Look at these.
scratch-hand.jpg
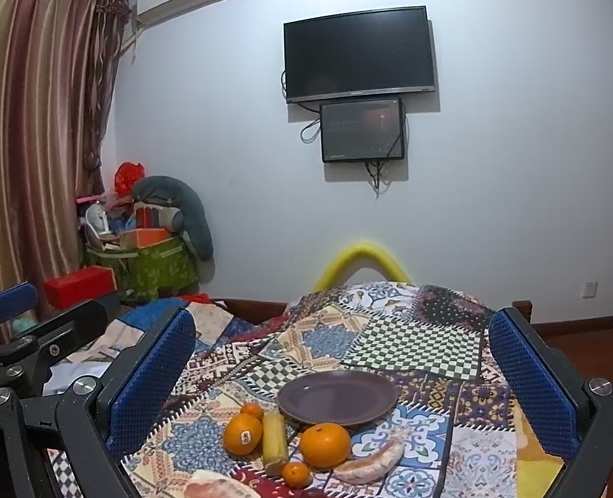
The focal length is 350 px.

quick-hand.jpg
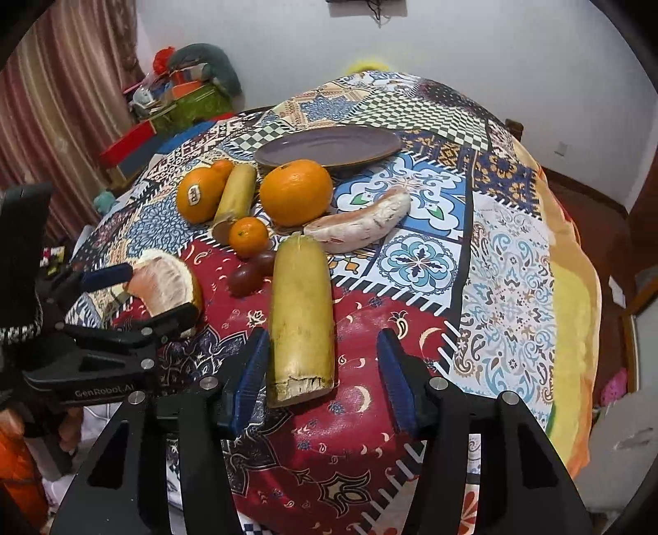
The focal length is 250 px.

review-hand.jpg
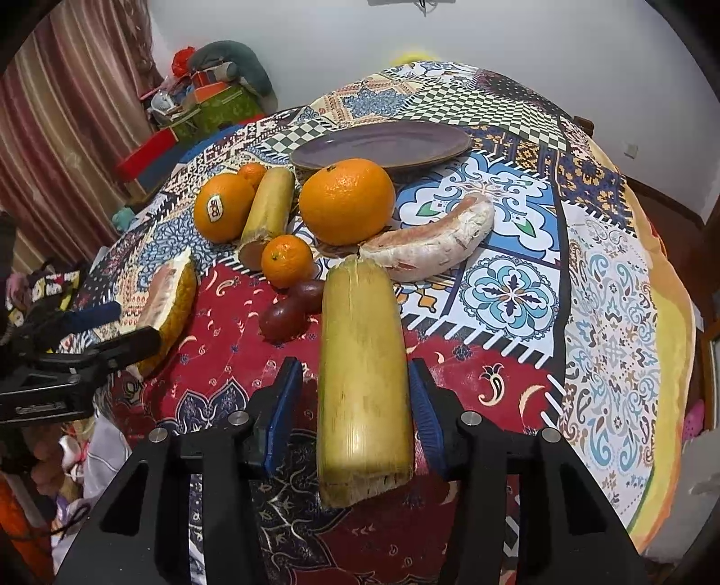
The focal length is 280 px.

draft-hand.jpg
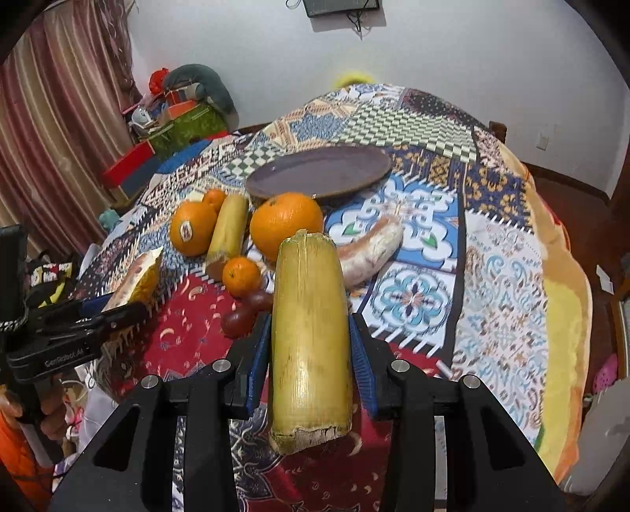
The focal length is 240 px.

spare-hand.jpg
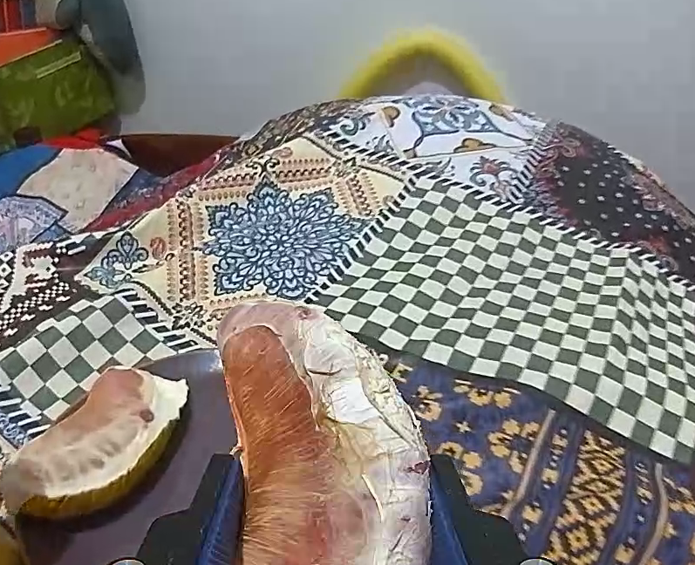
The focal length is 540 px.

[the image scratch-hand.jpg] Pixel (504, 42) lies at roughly 1.27 m from the camera.
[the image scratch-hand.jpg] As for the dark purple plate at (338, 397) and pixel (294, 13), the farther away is pixel (294, 13).
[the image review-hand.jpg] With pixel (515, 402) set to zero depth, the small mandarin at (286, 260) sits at 0.06 m.
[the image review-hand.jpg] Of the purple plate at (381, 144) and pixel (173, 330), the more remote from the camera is the purple plate at (381, 144).
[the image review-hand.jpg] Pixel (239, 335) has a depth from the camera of 0.16 m.
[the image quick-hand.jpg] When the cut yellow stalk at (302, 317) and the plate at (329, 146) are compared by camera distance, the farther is the plate.
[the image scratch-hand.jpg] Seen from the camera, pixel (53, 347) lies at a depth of 0.11 m.
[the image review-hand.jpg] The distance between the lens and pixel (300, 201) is 0.18 m.
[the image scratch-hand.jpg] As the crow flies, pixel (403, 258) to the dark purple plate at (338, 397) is 1.25 m.
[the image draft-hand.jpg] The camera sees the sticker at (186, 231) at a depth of 0.22 m.
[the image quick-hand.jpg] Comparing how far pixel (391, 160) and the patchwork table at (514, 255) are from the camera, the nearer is the patchwork table at (514, 255).
